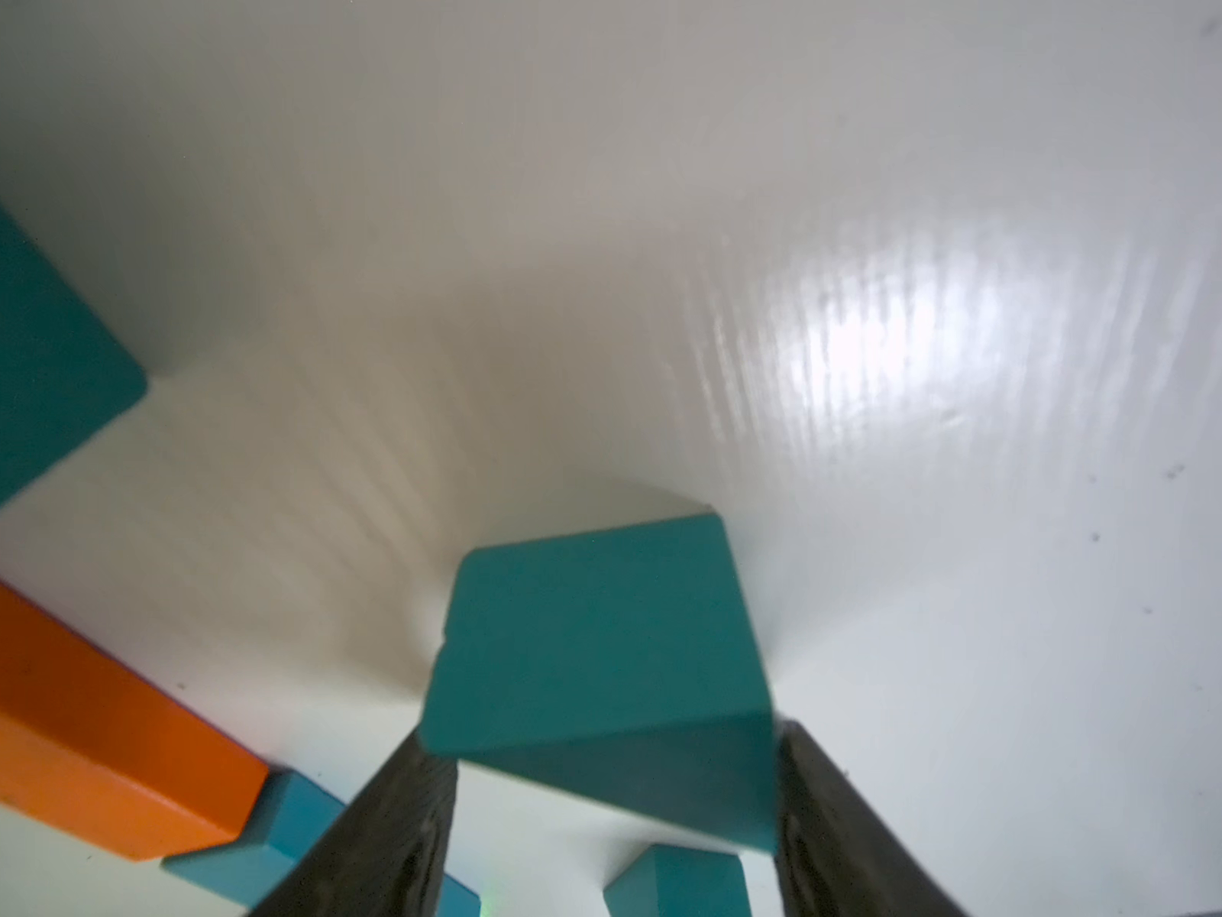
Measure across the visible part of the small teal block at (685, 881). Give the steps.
Physical size ≈ 3.9 cm
Edges: (614, 881), (745, 881)
Size in pixels = 745 - 614 = 131 px
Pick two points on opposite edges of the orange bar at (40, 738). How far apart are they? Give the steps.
Physical size ≈ 3.4 cm
Edges: (9, 806), (85, 642)
Size in pixels = √((85 - 9)² + (806 - 642)²) = 181 px
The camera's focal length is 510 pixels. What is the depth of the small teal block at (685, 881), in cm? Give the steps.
Distance from the camera = focal length × physical size / size in pixels = 510 × 3.9 / 131 = 15.2 cm
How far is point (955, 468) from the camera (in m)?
0.074
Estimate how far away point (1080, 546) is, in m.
0.083
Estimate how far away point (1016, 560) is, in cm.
8.5
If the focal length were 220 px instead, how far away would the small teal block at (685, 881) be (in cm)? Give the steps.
Distance from the camera = focal length × physical size / size in pixels = 220 × 3.9 / 131 = 6.5 cm
